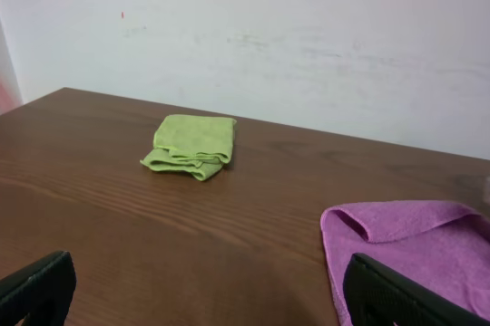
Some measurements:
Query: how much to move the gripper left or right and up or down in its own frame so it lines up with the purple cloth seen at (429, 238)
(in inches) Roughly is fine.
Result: right: 11 inches and down: 6 inches
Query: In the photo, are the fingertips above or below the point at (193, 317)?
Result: above
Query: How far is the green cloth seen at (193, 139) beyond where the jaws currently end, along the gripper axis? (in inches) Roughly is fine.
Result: approx. 14 inches
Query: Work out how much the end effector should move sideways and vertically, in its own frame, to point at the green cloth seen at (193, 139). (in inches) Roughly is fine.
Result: left: 1 inch and down: 4 inches
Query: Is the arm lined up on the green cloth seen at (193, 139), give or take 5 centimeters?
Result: nope
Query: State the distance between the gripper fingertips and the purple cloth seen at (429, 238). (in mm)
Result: approx. 374 millimeters
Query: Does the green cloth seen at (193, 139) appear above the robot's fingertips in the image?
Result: yep
